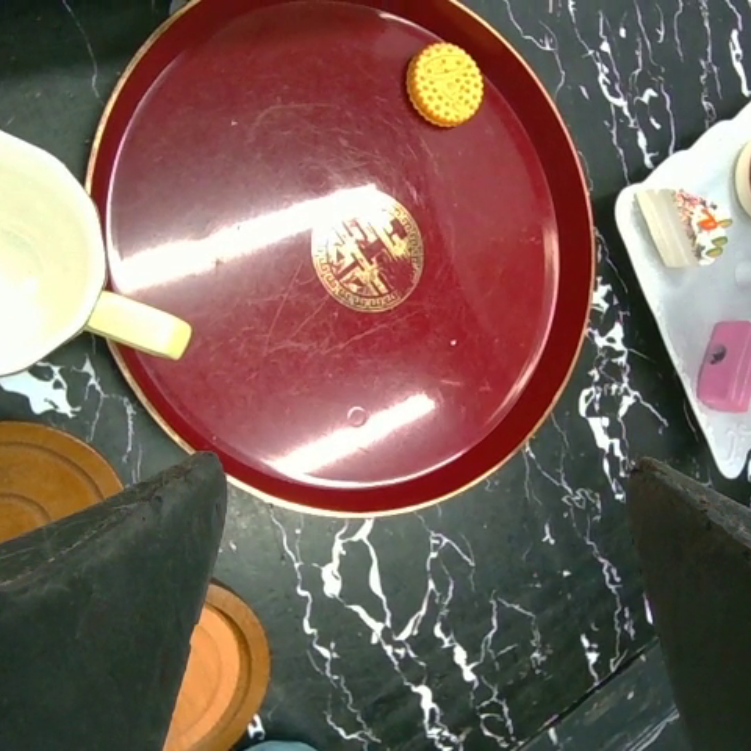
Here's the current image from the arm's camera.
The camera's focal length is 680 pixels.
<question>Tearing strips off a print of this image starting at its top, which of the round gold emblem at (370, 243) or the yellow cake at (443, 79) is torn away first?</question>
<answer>the yellow cake</answer>
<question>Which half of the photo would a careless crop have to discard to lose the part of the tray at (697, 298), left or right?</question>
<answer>right</answer>
